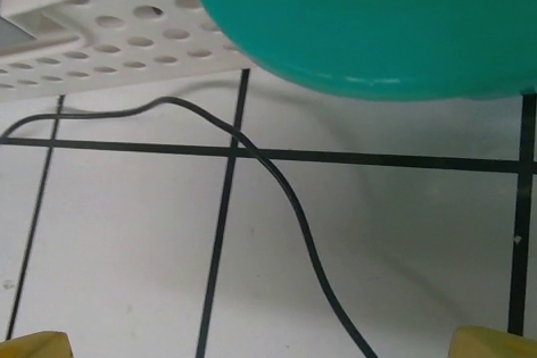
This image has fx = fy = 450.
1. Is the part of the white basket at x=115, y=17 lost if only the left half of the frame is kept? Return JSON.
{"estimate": "no"}
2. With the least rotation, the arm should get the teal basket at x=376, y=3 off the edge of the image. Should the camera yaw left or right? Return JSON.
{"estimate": "left"}
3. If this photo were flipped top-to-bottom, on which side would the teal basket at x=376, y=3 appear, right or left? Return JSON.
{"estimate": "right"}
